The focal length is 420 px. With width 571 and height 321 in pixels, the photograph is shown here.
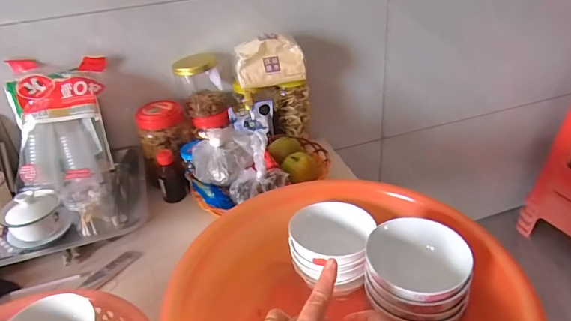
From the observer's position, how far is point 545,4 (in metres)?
1.03

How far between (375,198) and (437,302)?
186 mm

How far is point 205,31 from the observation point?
2.676 feet

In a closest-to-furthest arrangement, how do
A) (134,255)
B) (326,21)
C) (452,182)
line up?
(134,255) < (326,21) < (452,182)

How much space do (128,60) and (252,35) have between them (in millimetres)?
246

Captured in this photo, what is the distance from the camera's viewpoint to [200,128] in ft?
2.74

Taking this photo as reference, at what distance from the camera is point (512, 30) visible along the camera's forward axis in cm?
104.0

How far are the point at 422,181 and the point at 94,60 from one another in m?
0.91

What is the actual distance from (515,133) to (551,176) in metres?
0.16

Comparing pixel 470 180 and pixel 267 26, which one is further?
pixel 470 180

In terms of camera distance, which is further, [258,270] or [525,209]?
[525,209]

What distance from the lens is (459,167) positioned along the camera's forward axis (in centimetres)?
124.9

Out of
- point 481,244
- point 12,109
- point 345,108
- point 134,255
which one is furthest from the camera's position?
point 345,108

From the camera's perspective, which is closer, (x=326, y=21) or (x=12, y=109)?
(x=12, y=109)

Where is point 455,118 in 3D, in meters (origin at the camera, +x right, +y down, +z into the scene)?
(0.473, -0.115, 1.168)

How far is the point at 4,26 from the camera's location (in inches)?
28.17

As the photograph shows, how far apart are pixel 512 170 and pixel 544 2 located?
480 mm

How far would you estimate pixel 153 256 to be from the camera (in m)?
0.68

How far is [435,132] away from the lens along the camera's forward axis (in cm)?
117.0

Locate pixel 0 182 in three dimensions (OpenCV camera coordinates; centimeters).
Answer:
(-46.1, 3.6, 68.1)

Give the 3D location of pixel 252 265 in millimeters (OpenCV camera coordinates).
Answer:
(-43, 136, 548)

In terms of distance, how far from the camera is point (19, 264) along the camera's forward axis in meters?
0.66

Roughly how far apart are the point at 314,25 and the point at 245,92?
23.1 cm
